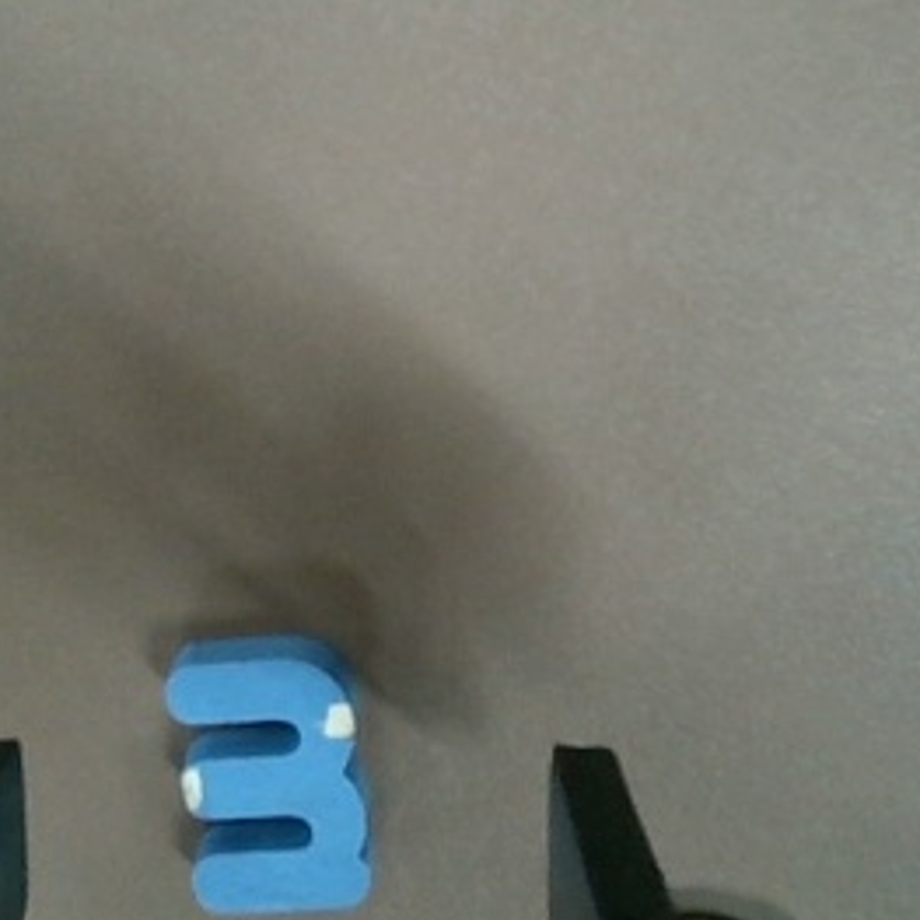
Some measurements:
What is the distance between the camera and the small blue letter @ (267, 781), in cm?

Approx. 17.4 cm

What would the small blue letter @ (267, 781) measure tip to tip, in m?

Approx. 0.037 m

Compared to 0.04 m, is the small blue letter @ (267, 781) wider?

Nope

